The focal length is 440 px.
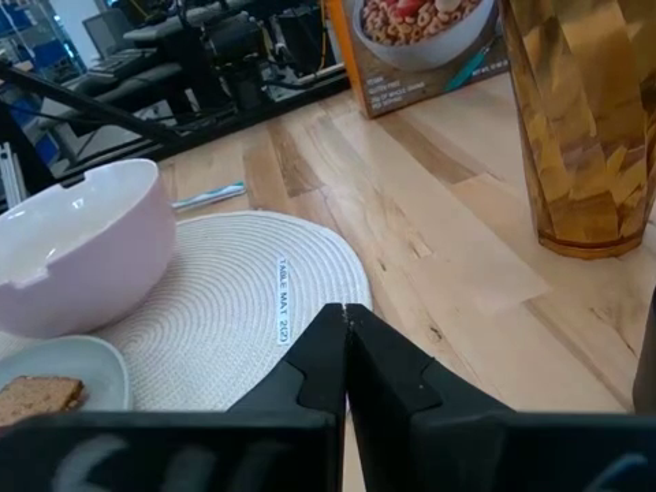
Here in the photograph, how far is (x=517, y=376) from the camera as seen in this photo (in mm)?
227

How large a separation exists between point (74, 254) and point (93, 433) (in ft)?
0.960

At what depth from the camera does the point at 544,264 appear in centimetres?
28.7

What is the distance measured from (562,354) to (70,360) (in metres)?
0.317

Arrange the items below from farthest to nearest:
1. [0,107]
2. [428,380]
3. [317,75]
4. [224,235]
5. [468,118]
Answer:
[317,75], [0,107], [468,118], [224,235], [428,380]

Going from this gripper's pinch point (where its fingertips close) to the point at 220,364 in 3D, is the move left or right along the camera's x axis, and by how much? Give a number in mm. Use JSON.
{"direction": "left", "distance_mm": 76}

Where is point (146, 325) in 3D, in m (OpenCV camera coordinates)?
(-0.146, 0.064, 0.347)

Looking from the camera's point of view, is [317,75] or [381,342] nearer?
[381,342]

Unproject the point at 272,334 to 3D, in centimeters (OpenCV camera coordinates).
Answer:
(-3.8, 6.1, 30.2)

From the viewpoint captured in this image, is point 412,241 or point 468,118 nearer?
point 412,241

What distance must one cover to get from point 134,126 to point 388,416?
742mm

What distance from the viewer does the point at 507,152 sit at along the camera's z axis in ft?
1.357

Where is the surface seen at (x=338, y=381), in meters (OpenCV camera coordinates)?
(0.001, 0.021, 0.068)

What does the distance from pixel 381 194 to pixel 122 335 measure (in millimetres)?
257

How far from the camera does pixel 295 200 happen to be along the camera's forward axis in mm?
460

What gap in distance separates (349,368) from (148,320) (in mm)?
305

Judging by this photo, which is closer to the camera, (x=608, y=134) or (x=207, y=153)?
(x=608, y=134)

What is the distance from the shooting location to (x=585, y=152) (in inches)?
9.66

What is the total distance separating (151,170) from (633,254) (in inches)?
14.26

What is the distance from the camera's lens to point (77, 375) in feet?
0.991

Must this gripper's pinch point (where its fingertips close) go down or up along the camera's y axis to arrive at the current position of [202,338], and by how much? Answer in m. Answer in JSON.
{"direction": "down", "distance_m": 0.048}

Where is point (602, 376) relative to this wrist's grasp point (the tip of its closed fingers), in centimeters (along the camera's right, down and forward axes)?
(12.5, 4.2, 10.6)

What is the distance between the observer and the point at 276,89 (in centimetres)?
75.1

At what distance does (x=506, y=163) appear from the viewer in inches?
15.70

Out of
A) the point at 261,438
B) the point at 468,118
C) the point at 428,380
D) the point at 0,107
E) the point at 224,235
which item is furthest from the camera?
the point at 0,107

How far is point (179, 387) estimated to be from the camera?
0.927ft

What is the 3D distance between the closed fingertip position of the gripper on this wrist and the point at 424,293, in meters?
0.196
